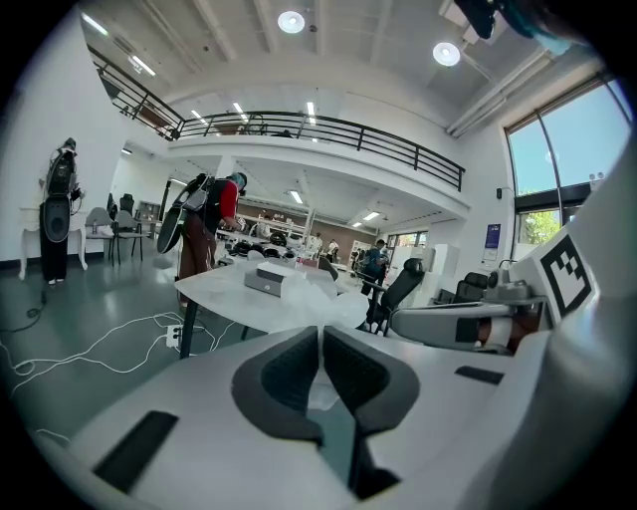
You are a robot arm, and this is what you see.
Operator: Looking at this photo, would you say point (x=439, y=181) is nearer to the camera than point (x=323, y=176)?
Robot: Yes.
Operator: What depth would a depth sensor at the camera report for point (x=235, y=123)?
Robot: About 2.84 m.
Operator: Which is farther away in this picture, point (x=349, y=238) or point (x=307, y=119)?
Robot: Point (x=349, y=238).
